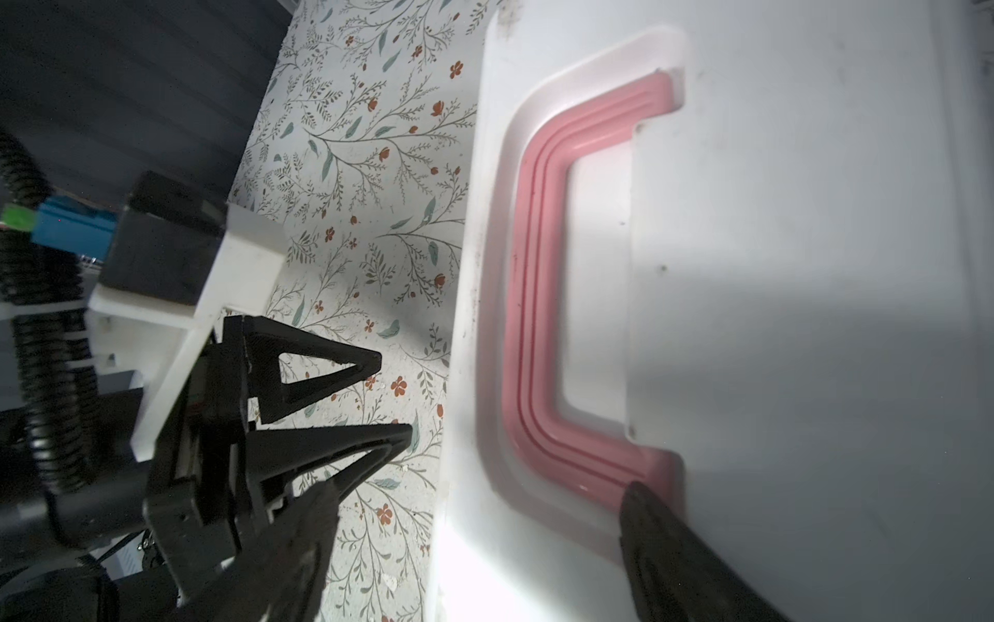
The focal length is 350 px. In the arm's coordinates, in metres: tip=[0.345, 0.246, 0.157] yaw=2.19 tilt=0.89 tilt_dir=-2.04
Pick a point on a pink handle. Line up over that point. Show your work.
Pink handle: at (574, 456)
Where the gripper would land: (510, 487)
Offset right in the picture ≈ 0.022 m
Offset up in the picture ≈ 0.010 m
Picture right, in the arm's axes = (cos(yaw), sin(yaw)) = (cos(2.19), sin(2.19)) = (-0.580, 0.814)
Picture up, in the arm's axes = (-sin(yaw), cos(yaw)) = (-0.814, -0.580)
Move = offset right × picture right + offset up × picture up = 0.022 × (-0.580, 0.814) + 0.010 × (-0.814, -0.580) = (-0.021, 0.012) m
Target = tip + move = (0.345, 0.246) + (-0.021, 0.012) = (0.324, 0.258) m
Distance to move = √((-0.021)² + 0.012²) = 0.024 m
Lined up before moving (within 0.02 m)? 0.024 ≥ 0.02, so no
